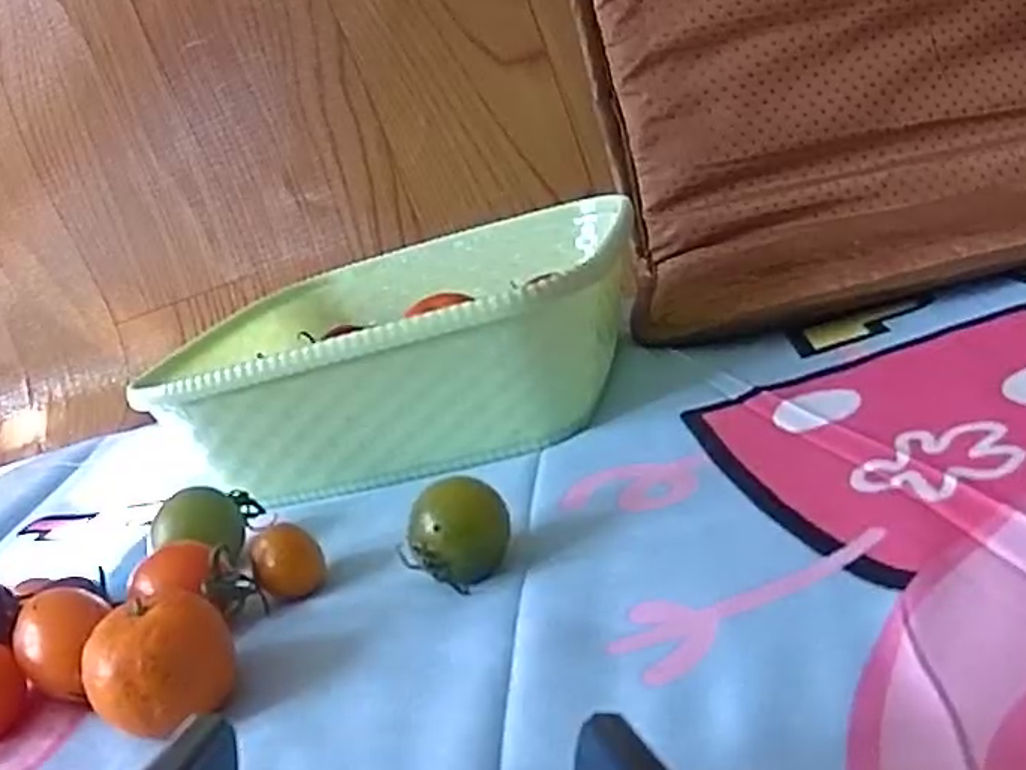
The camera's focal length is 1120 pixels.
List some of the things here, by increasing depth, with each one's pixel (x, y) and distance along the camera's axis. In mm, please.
orange tomato: [156, 662], 253 mm
green tomato: [459, 528], 274 mm
orange tomato: [53, 628], 288 mm
orange tomato: [193, 567], 302 mm
orange tomato: [285, 559], 305 mm
light green plastic basket: [493, 340], 330 mm
green tomato: [213, 517], 338 mm

